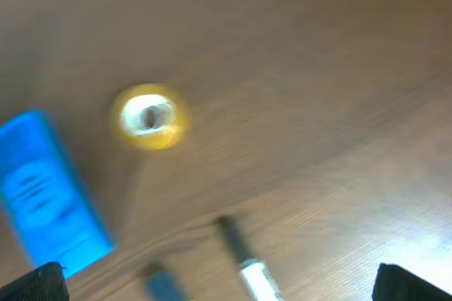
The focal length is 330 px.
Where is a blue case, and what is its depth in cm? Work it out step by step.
Location: (29, 172)
Endpoints: (4, 125), (81, 269)
Span in pixels = √((81 - 4)² + (269 - 125)²) = 163 px
Actual span ≈ 14.5 cm
Distance from the camera = focal length × actual span / span in pixels = 330 × 14.5 / 163 = 29.4 cm
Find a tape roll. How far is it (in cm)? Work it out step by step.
Location: (151, 121)
Endpoints: (112, 117), (188, 117)
Span in pixels = 188 - 112 = 76 px
Actual span ≈ 7.1 cm
Distance from the camera = focal length × actual span / span in pixels = 330 × 7.1 / 76 = 30.8 cm
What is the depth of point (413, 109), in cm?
27.7
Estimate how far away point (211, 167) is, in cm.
28.6
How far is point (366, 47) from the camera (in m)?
0.287
